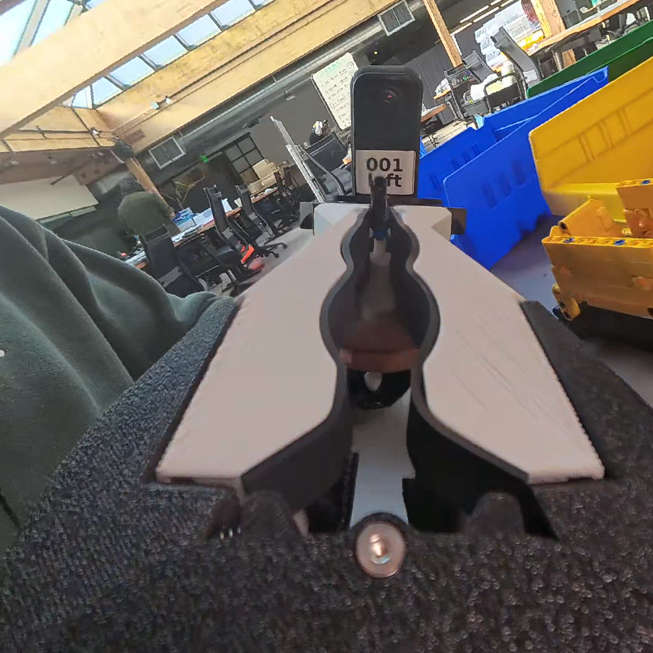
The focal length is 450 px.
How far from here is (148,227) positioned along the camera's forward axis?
157.65 inches

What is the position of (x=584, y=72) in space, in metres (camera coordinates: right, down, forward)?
(0.415, -0.408, 0.621)

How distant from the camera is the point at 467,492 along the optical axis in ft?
0.241

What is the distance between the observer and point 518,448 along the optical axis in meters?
0.067

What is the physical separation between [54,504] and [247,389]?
28 mm

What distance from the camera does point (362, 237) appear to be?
0.119m

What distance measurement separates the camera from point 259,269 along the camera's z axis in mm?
5046

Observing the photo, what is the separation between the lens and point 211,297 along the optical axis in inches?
18.06

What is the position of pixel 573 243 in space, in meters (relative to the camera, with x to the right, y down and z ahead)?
(0.129, -0.044, 0.215)

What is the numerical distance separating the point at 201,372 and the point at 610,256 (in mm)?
197

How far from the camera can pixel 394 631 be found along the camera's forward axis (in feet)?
0.165

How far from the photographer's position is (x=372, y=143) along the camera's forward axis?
0.274 m

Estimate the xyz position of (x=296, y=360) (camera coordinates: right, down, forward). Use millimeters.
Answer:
(-5, 5, 84)

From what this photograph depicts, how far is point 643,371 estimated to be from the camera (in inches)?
8.62
